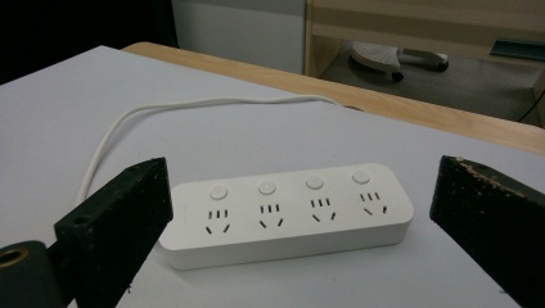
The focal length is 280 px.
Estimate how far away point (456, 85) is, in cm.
165.8
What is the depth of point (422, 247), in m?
0.23
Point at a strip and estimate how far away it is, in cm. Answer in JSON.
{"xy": [287, 214], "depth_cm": 22.3}
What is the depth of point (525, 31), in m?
1.17
